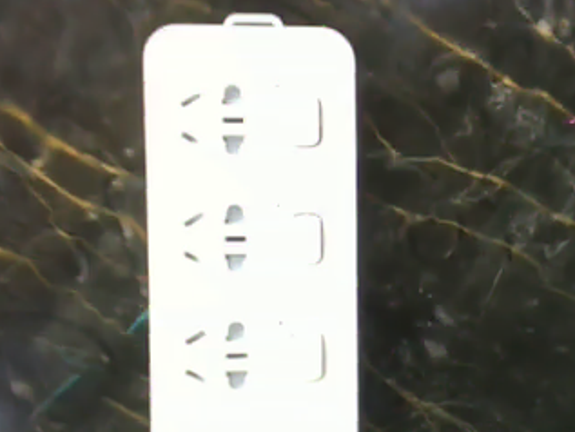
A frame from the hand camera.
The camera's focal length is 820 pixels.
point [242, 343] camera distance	296mm
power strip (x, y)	[251, 255]
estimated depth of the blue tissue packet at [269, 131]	can't see any blue tissue packet
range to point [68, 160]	326mm
